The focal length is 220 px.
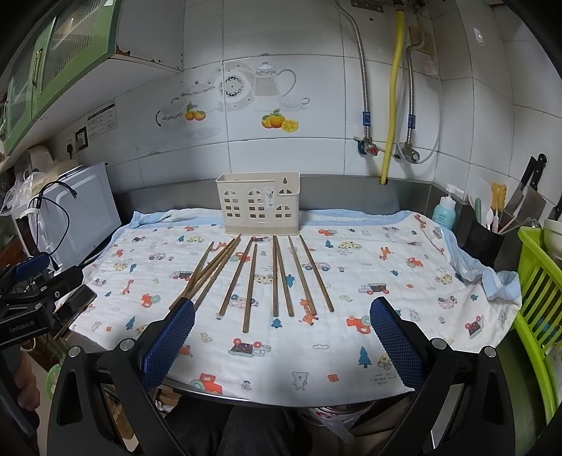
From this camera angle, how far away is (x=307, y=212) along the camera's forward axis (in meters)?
0.624

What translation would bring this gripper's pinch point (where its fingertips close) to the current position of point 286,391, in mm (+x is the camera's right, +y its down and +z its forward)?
(7, 150, 86)

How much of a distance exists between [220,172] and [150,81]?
1.318ft

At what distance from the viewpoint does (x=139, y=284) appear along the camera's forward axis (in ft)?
1.262

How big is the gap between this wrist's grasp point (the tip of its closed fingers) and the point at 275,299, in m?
0.232

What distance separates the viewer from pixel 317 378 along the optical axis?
0.753 feet

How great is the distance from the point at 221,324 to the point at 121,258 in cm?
37.7

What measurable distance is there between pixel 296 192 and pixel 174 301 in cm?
37.0

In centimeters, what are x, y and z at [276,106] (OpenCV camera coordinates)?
(-1.0, -35.9, 50.6)

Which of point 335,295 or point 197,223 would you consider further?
point 197,223

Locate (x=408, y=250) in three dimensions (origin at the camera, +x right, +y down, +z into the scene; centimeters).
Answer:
(30.2, 2.9, 44.6)

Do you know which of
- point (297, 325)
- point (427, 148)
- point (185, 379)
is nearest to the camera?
point (185, 379)

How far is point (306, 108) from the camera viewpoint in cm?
50.7

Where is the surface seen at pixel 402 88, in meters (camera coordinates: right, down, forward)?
(0.349, -0.430, 0.432)

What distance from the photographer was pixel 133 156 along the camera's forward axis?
22.70 inches

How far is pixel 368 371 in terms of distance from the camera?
22.6cm

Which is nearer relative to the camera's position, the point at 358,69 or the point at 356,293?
the point at 356,293

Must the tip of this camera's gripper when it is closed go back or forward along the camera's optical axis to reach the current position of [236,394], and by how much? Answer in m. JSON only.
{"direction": "forward", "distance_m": 0.082}

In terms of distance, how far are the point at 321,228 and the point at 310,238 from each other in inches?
2.48

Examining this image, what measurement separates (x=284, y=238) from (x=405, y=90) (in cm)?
55.5

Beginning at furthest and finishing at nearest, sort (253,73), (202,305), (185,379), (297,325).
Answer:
(253,73) → (202,305) → (297,325) → (185,379)

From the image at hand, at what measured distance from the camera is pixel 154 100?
1.579ft

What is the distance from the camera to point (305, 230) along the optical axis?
55.1 centimetres

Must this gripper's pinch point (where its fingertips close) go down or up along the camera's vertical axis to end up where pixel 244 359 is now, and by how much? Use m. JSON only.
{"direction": "down", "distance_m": 0.127}

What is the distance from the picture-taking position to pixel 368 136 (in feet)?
1.647

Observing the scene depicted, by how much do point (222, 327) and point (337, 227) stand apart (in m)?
0.387

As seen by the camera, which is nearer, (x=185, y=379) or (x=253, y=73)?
(x=185, y=379)
